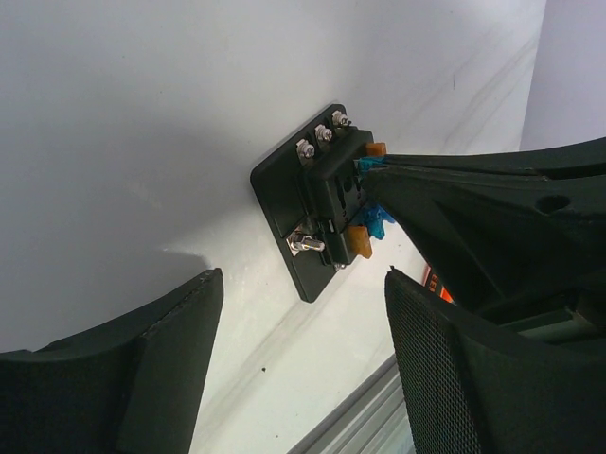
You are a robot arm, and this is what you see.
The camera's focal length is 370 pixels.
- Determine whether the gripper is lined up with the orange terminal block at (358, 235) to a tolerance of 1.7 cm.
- No
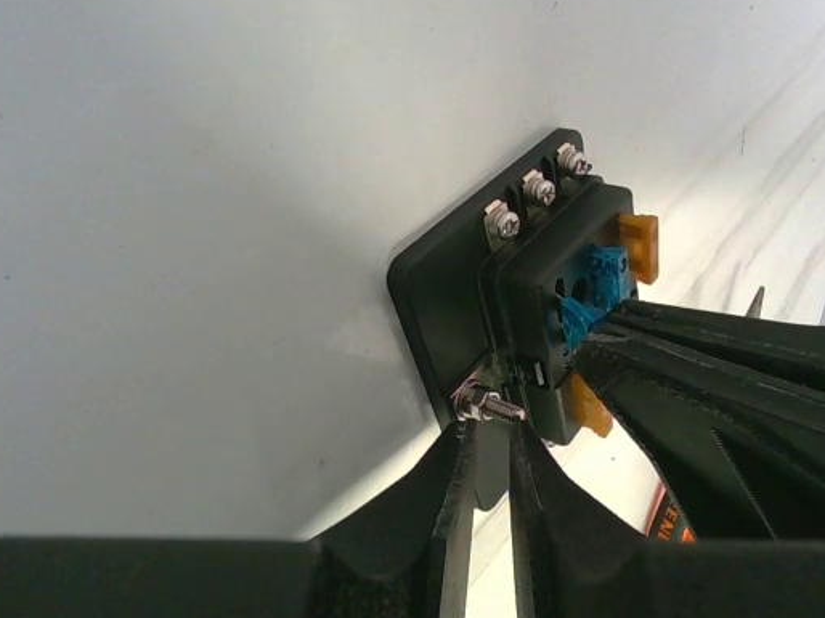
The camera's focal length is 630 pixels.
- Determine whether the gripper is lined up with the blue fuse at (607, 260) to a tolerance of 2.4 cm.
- No
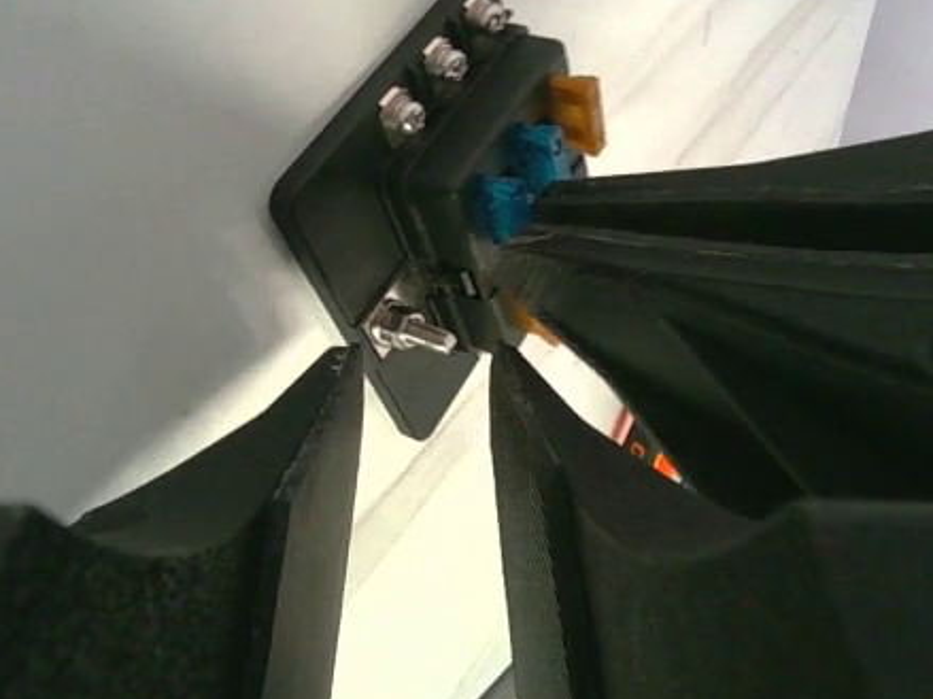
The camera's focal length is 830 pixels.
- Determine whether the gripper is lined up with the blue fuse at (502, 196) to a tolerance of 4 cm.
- Yes
